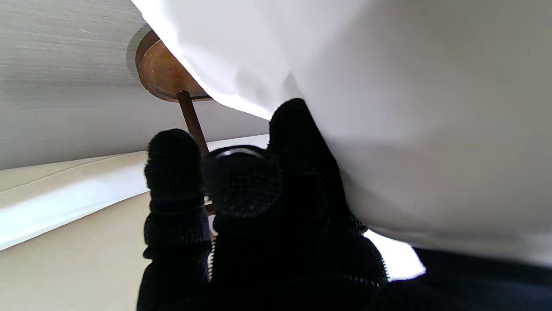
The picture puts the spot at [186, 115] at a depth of 0.284 m.
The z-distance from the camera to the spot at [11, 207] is 0.294 m.
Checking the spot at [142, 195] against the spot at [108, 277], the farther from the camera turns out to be the spot at [142, 195].
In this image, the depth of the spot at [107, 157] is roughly 0.384 m.
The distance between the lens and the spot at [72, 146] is 0.328 m.
